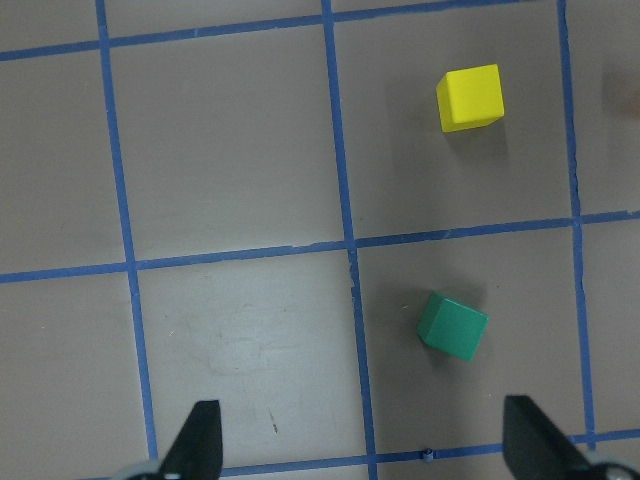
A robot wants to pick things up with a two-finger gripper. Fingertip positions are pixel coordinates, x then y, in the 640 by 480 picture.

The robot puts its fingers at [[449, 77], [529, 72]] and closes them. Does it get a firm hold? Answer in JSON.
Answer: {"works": false, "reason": "finger_hits_object"}

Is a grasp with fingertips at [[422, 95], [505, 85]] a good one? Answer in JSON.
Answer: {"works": true}

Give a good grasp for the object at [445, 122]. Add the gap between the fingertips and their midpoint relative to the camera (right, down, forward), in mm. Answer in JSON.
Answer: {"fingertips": [[424, 113], [507, 92]], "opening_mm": 86, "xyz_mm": [145, -141, 469]}

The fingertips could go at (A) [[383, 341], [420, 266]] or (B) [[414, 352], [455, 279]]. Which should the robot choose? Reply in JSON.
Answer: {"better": "B", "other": "misses"}

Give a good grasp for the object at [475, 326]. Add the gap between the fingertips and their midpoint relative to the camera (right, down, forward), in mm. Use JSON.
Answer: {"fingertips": [[421, 348], [476, 296]], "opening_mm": 77, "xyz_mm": [130, 83, 478]}

